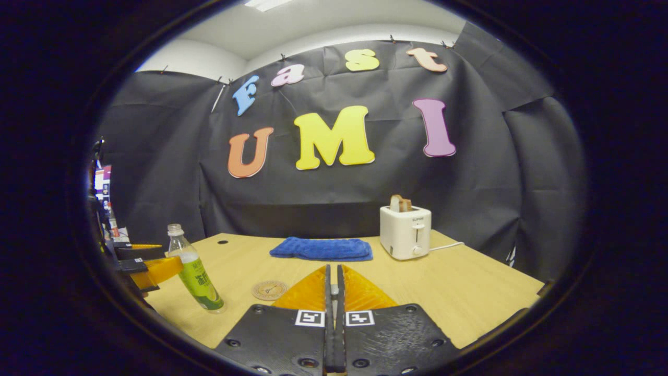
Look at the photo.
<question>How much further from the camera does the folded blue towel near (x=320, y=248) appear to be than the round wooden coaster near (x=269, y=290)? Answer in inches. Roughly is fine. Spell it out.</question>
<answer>Ten inches</answer>
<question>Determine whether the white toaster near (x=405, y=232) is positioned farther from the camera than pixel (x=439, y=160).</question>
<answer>No</answer>
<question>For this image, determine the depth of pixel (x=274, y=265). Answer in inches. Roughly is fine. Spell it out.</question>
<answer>Eighteen inches</answer>
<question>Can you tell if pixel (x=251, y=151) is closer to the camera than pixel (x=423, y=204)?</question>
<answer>No</answer>
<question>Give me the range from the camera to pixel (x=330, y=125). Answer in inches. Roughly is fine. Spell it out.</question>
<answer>Twenty-eight inches</answer>
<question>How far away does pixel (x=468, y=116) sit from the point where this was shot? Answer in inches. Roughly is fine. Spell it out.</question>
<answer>Twenty inches</answer>
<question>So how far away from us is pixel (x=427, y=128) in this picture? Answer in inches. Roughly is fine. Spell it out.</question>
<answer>Twenty-two inches</answer>
